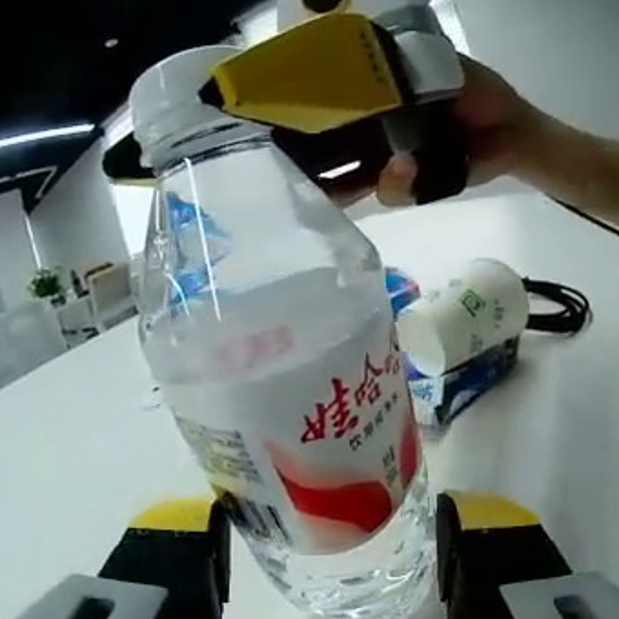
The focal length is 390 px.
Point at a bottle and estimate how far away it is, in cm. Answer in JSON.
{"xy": [266, 319], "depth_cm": 6.8}
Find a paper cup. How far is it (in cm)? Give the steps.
Location: (477, 312)
Endpoints: (448, 286), (481, 351)
Size in pixels = √((481 - 448)² + (351 - 286)²) = 73 px
True size ≈ 5.1 cm
Distance from the camera = focal length × true size / size in pixels = 390 × 5.1 / 73 = 27.2 cm
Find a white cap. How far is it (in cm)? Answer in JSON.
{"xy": [170, 111], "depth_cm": 6.8}
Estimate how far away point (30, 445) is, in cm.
32.5
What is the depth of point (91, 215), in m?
4.396
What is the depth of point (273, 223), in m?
0.072
